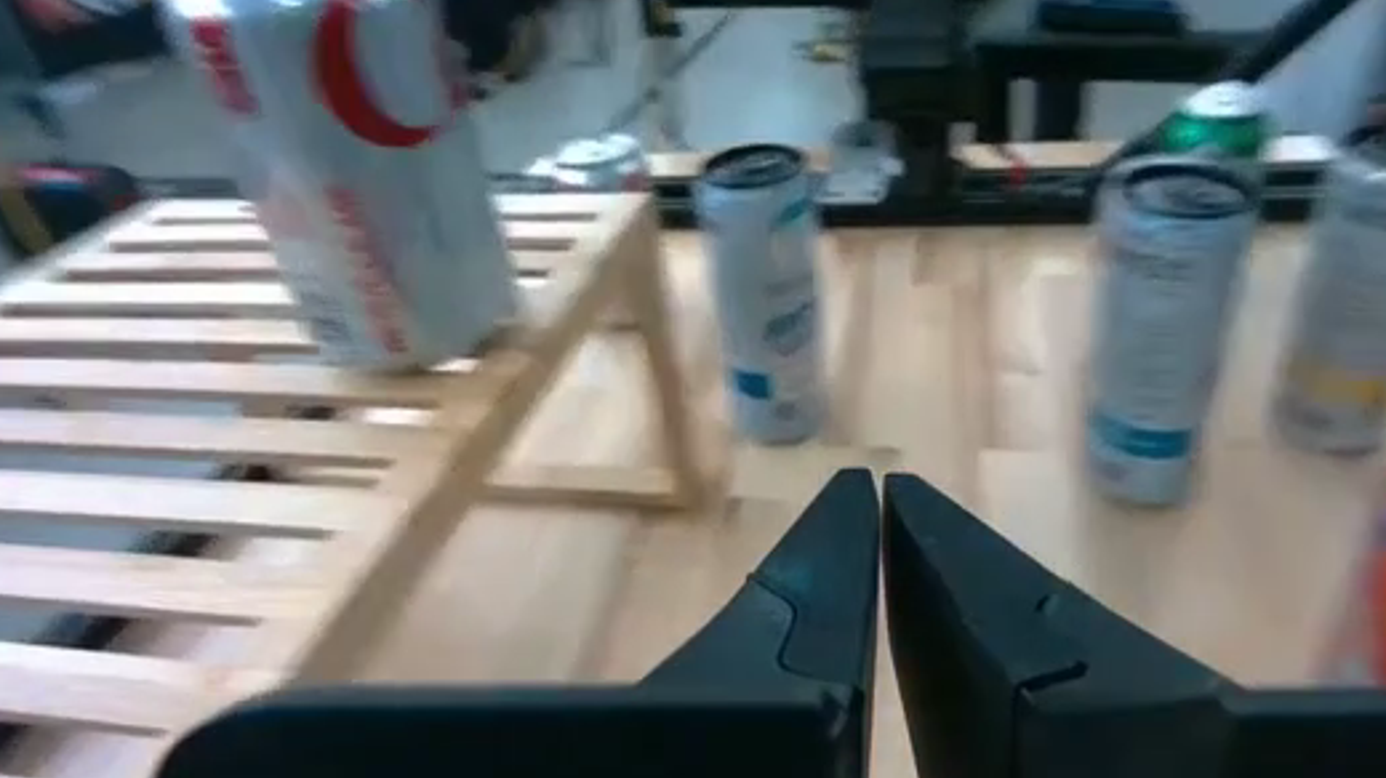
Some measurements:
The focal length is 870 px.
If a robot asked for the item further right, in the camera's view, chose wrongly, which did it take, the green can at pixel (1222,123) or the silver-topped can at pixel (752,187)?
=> the silver-topped can
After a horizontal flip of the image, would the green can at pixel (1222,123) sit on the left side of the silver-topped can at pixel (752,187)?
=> yes
